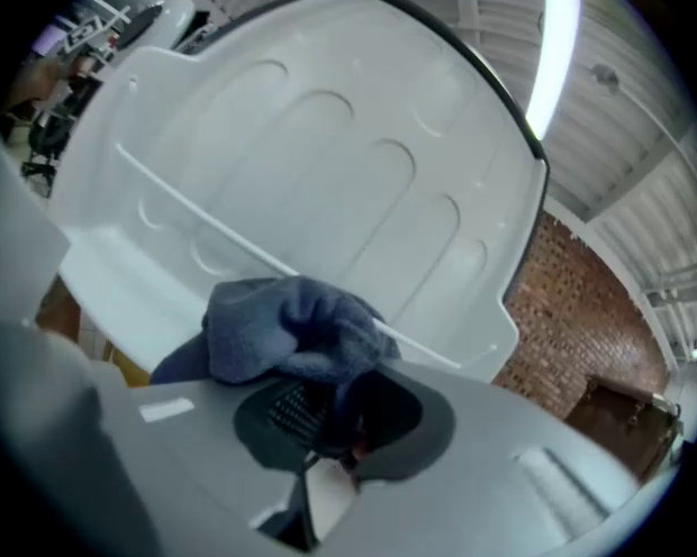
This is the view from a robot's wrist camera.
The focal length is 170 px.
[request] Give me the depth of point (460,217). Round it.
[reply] As far as I can tell, point (460,217) is 13 cm from the camera.
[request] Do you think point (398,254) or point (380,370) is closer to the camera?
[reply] Of point (380,370) and point (398,254), the one nearer the lens is point (380,370).
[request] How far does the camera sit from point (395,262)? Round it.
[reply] Seen from the camera, point (395,262) lies at a depth of 13 cm.
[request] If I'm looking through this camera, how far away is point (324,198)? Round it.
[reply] From where the picture was taken, point (324,198) is about 11 cm away.
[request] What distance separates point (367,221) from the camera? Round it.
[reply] The camera sees point (367,221) at a depth of 12 cm.
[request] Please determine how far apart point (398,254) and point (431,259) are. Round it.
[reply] Going straight from point (398,254) to point (431,259) covers 3 cm.
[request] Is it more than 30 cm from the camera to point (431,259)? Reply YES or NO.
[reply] NO
